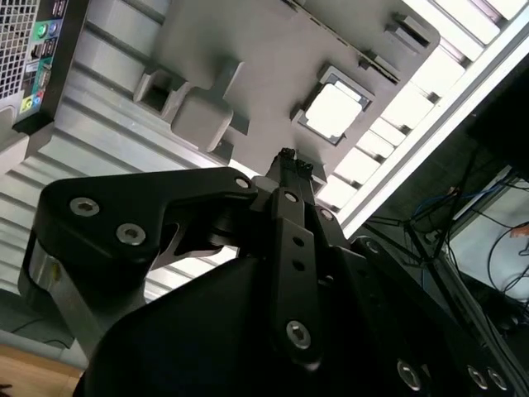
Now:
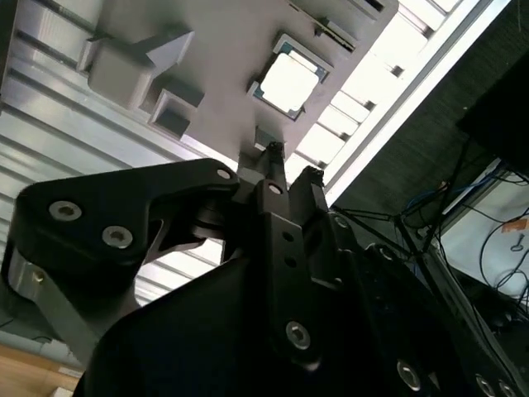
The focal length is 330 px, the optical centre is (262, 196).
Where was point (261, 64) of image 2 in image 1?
[306, 92]
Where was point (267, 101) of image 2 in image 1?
[311, 128]
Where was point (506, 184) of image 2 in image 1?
[515, 190]
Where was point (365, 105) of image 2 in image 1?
[401, 129]
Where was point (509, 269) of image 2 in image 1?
[517, 273]
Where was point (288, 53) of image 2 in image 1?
[334, 83]
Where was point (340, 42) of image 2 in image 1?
[385, 75]
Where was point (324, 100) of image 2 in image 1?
[364, 126]
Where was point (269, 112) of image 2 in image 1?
[312, 137]
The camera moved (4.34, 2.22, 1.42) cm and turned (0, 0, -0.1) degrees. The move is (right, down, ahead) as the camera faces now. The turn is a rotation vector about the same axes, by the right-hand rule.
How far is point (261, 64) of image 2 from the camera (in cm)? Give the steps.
In image 1: (306, 92)
Lens distortion: small
Without the rotation = (306, 92) rotated by (0, 0, 0.1) degrees = (306, 92)
Shift in x = 306 - 261 = 45 px
Pixels from centre = 306 - 262 = 44 px
Depth = (focal length · move right - pixels from centre · move ahead) / shift = (330 · 4.34 - 44 · 1.42) / 45 = (1432.2 - 62.48) / 45 = 1369.72 / 45 = 30.4 cm
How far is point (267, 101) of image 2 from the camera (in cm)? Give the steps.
In image 1: (311, 128)
Lens distortion: small
Without the rotation = (311, 128) rotated by (0, 0, 0.1) degrees = (311, 128)
Shift in x = 311 - 267 = 44 px
Pixels from centre = 311 - 262 = 49 px
Depth = (focal length · move right - pixels from centre · move ahead) / shift = (330 · 4.34 - 49 · 1.42) / 44 = (1432.2 - 69.58) / 44 = 1362.62 / 44 = 31.0 cm
